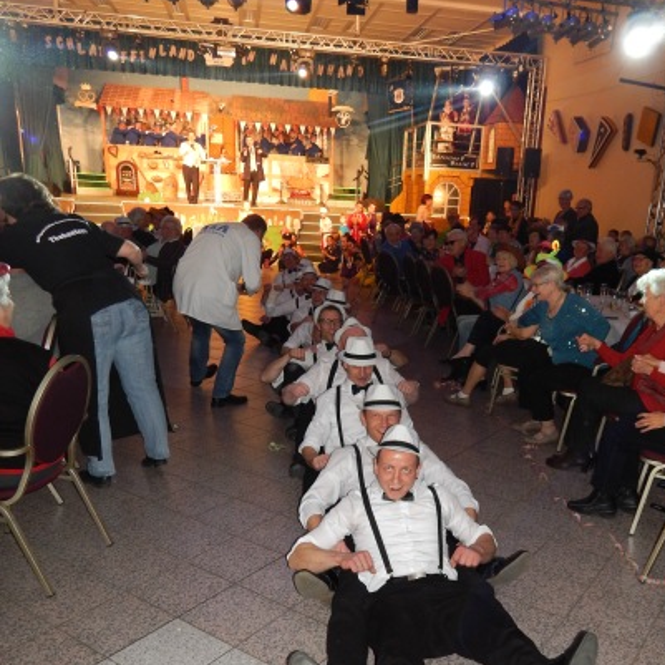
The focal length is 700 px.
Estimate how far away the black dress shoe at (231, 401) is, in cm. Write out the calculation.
Opposite edges: (211, 402), (247, 399)
Real size across the view ≈ 27.9 cm
Size in the image = √((247 − 211)² + (402 − 399)²) = 36 px
Distance = focal length × real size / size in the image = 700 × 27.9 / 36 = 542.5 cm
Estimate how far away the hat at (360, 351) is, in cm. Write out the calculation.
Opposite edges: (339, 354), (377, 354)
Real size across the view ≈ 20.7 cm
Size in the image = 377 − 339 = 38 px
Distance = focal length × real size / size in the image = 700 × 20.7 / 38 = 381.3 cm
